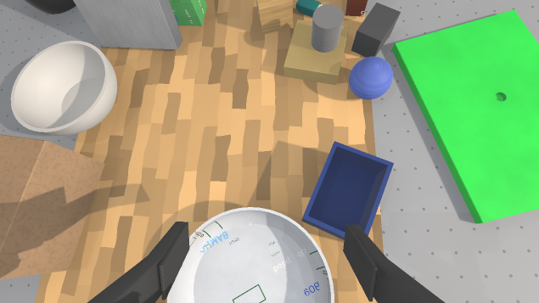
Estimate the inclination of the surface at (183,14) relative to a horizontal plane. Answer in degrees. 90 deg
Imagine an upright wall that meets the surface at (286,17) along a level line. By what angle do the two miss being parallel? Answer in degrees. 0 deg
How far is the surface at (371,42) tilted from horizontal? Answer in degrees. 89 deg
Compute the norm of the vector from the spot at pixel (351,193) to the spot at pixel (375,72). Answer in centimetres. 11.1 cm
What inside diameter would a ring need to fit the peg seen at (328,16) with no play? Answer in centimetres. 2.8 cm
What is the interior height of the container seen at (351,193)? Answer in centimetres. 3.0 cm
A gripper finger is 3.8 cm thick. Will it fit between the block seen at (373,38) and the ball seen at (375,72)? nope
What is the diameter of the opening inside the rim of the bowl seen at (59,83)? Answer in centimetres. 10.0 cm
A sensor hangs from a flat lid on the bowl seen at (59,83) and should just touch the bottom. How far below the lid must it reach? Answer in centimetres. 3.6 cm
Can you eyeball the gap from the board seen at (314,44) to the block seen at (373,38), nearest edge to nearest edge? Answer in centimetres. 0.8 cm
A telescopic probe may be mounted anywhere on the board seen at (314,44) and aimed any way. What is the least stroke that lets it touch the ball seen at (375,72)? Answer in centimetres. 1.0 cm
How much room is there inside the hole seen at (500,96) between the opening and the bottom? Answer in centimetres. 0.4 cm
